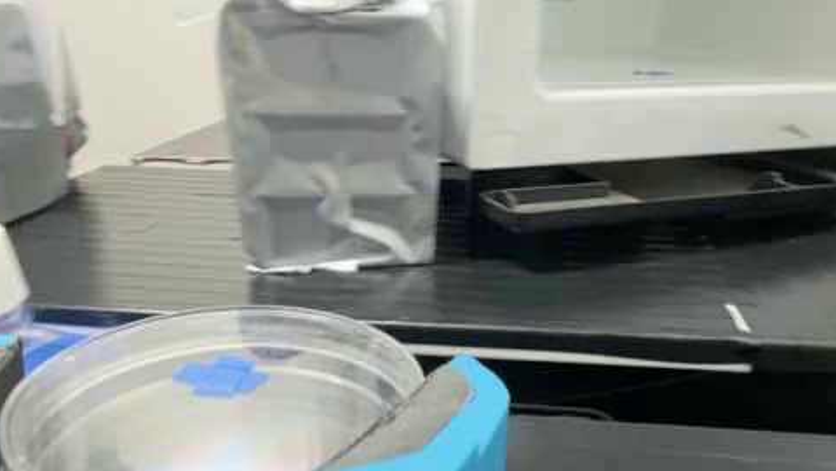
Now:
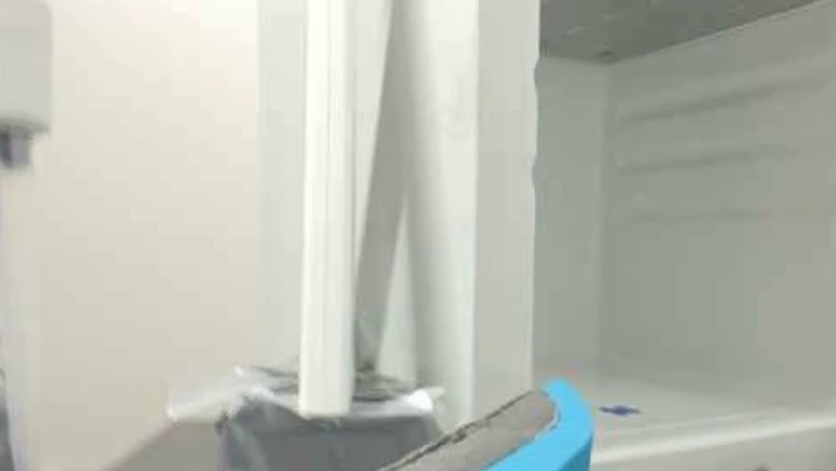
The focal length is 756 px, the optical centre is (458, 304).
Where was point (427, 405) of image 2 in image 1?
[423, 8]
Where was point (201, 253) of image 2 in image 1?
out of view
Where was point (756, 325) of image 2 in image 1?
out of view
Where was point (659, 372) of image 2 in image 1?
[715, 57]
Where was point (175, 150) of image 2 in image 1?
out of view
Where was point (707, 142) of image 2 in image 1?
out of view
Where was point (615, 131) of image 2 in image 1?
out of view
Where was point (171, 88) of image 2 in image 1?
out of view
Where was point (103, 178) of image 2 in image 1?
out of view
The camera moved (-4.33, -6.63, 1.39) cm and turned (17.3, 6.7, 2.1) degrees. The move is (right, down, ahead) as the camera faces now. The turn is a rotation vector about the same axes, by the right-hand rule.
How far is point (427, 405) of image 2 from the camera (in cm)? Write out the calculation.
Same point in image 1: (423, 8)
Lens distortion: small
With the camera's turn undone = (423, 8) rotated by (-17.3, -6.7, -2.1) degrees = (332, 251)
Parallax in y = 251 - 405 = -154 px
Pixels from centre = 251 - 304 = -53 px
Depth = (focal length * move down - pixels from centre * move ahead) / parallax = (756 * (-6.63) - (-53) * 1.39) / (-154) = (-5012.28 - (-73.67)) / (-154) = -4938.61 / (-154) = 32.1 cm
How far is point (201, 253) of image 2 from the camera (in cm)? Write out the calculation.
Same point in image 1: out of view, so can't triangulate
Estimated depth ≈ 108.5 cm
